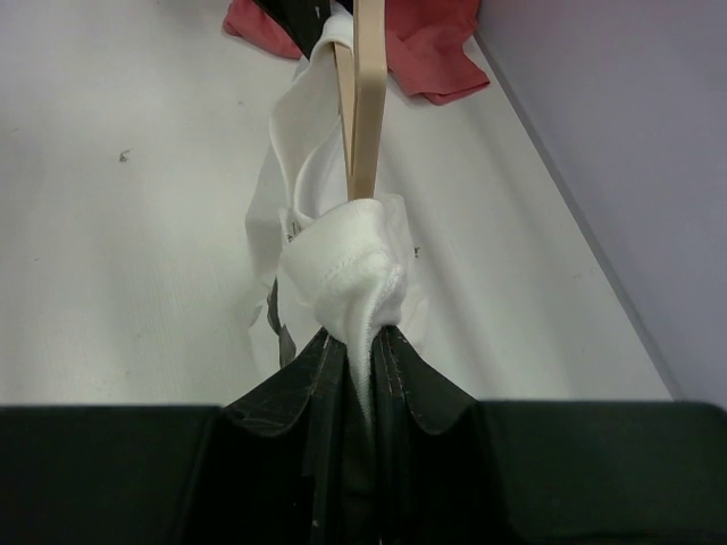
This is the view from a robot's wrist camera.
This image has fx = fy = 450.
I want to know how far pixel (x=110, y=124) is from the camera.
52.7 cm
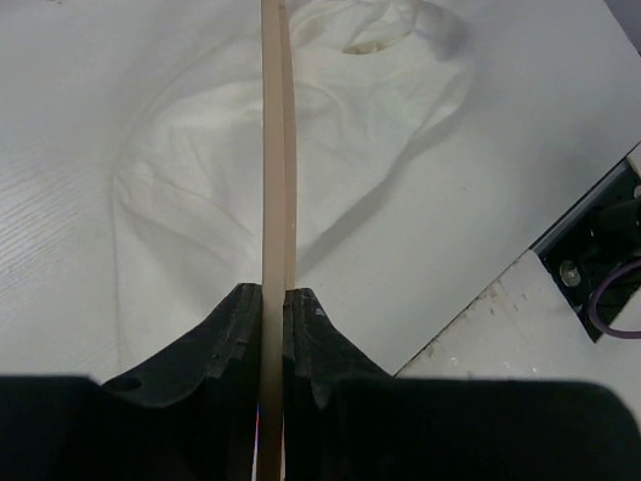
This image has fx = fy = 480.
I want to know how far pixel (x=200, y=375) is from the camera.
7.6 cm
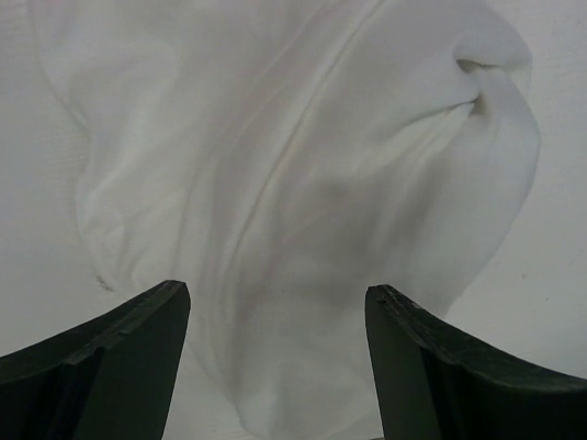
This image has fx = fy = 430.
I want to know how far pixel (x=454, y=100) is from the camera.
17.1 cm
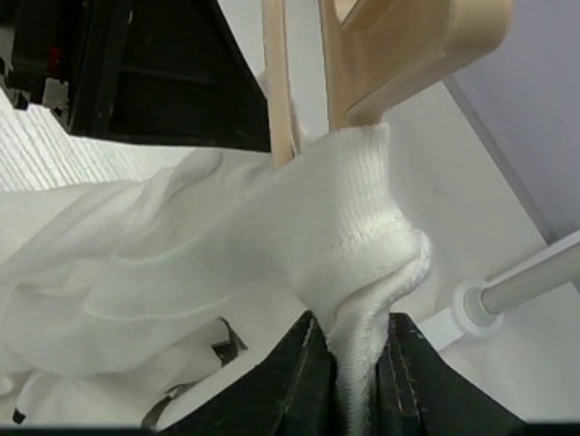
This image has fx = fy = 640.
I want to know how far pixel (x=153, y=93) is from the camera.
22.6 cm
